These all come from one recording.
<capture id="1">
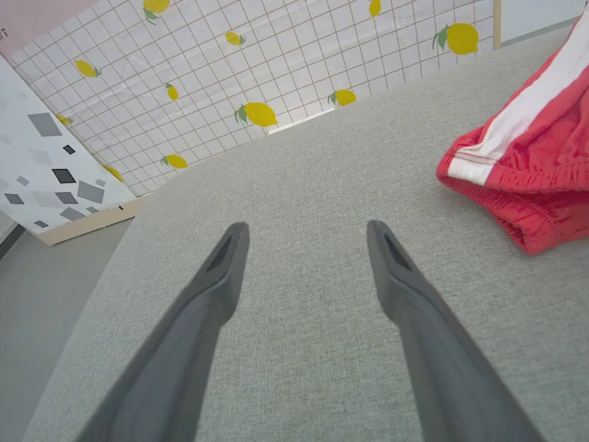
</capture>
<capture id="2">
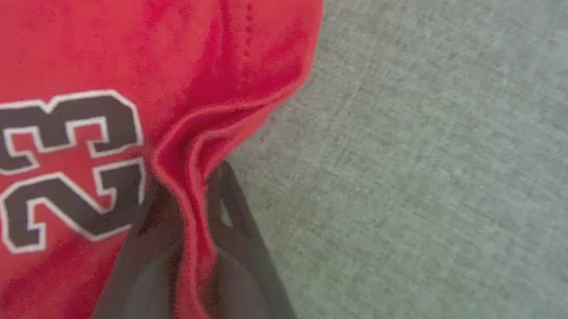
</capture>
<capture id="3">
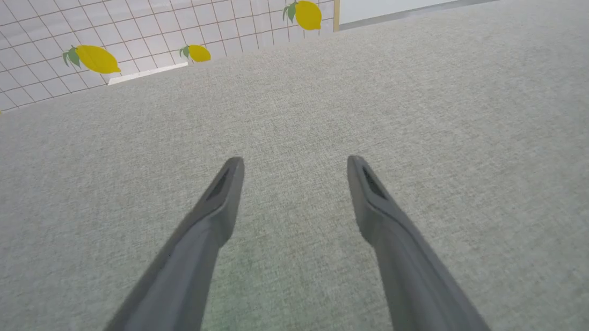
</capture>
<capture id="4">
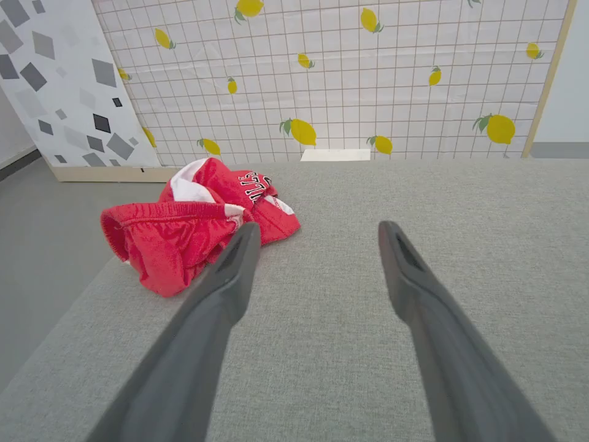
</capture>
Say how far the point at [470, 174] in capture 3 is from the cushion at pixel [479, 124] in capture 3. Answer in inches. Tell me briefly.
approx 1.9 inches

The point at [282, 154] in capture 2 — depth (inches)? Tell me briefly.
Around 4.0 inches.

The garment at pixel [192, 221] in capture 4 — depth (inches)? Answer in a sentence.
It's about 11.6 inches away.

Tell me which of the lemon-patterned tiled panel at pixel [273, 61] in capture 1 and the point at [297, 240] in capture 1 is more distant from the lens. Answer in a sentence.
The lemon-patterned tiled panel at pixel [273, 61] in capture 1 is farther.

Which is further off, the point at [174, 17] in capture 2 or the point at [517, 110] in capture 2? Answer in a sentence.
I think the point at [517, 110] in capture 2.

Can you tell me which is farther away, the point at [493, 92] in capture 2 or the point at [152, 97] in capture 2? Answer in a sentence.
The point at [493, 92] in capture 2 is deeper.

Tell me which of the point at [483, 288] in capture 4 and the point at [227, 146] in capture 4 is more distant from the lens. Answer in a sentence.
It would be the point at [227, 146] in capture 4.

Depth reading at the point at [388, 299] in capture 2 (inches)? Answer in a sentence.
The point at [388, 299] in capture 2 sits about 4.2 inches away.

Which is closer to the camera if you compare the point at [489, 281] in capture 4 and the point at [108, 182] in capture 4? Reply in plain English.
The point at [489, 281] in capture 4, by the look of it.

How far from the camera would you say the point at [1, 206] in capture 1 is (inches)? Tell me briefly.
45.7 inches, roughly.

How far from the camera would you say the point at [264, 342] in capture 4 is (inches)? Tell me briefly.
Close to 9.5 inches.

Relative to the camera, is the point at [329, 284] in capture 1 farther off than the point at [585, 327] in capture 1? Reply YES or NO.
YES

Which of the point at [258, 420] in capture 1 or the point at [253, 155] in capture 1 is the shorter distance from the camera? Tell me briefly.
The point at [258, 420] in capture 1, it seems.

